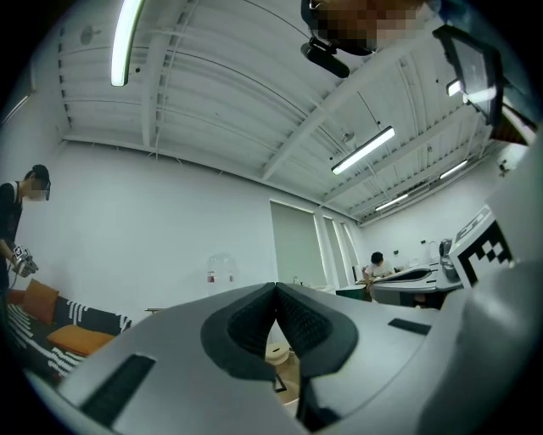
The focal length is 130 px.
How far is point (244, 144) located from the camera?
1.72 meters

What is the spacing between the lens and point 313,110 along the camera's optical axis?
4.299 ft

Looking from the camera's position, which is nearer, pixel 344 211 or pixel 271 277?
pixel 271 277

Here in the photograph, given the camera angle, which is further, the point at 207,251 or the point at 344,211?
the point at 344,211

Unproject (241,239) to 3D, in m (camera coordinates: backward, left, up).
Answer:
(-1.736, 0.426, -0.293)

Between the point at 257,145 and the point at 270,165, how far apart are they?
0.38 metres

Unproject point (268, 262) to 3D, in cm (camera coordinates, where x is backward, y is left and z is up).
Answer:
(-181.2, 5.2, -65.6)

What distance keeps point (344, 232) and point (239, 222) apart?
3.60m

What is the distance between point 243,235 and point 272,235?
516 mm

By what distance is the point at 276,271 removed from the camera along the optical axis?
1.82m

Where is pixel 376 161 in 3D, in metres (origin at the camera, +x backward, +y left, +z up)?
(-2.079, -2.139, 1.157)

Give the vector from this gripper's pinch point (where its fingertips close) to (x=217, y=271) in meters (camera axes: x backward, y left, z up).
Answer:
(-0.987, 0.517, -0.446)

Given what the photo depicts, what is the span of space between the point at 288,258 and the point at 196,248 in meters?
1.46

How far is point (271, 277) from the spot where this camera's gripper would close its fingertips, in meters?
1.81

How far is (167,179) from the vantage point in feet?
4.72

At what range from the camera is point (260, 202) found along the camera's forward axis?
2202mm

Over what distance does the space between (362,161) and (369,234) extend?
335.1 cm

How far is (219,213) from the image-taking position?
1700 mm

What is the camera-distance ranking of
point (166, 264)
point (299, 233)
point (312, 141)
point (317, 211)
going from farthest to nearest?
point (317, 211) → point (299, 233) → point (312, 141) → point (166, 264)

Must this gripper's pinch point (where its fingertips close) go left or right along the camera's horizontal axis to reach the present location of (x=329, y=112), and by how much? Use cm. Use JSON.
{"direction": "right", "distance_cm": 66.4}

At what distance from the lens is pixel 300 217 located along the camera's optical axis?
9.362ft

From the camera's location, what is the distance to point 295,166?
7.279ft

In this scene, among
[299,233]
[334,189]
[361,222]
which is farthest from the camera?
[361,222]

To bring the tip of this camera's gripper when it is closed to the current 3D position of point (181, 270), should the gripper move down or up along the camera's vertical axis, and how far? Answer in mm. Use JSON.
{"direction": "down", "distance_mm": 519}

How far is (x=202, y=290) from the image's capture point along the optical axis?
120.6cm

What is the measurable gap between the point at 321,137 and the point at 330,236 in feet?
8.17

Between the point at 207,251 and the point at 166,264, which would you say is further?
the point at 207,251
